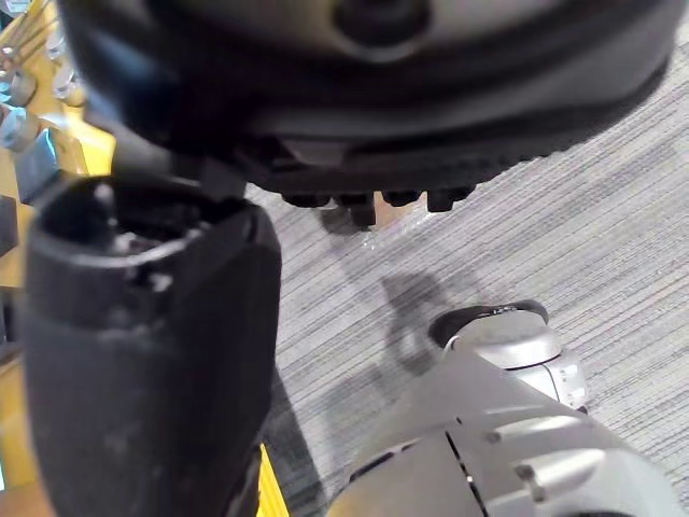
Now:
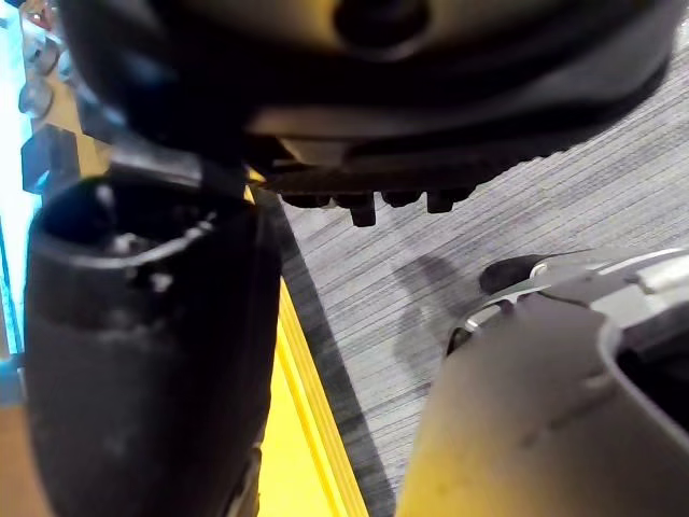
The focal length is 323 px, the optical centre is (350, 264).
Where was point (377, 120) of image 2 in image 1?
on the gripper
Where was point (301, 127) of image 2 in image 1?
on the gripper
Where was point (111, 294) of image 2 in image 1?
on the gripper
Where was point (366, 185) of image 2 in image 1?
on the gripper
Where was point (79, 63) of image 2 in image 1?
on the gripper
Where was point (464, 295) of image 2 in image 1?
[415, 350]
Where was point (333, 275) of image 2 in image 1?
[287, 333]
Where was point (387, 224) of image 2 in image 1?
[338, 281]
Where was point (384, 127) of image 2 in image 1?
on the gripper
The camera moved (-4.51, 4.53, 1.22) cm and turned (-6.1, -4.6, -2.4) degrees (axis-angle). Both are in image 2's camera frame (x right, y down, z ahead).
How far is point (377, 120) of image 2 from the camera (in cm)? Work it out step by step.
Match in image 1: it moves with the camera, so can't triangulate
Depth ≈ 5.2 cm
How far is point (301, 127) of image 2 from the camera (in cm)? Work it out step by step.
Match in image 1: it moves with the camera, so can't triangulate
Depth ≈ 5.2 cm
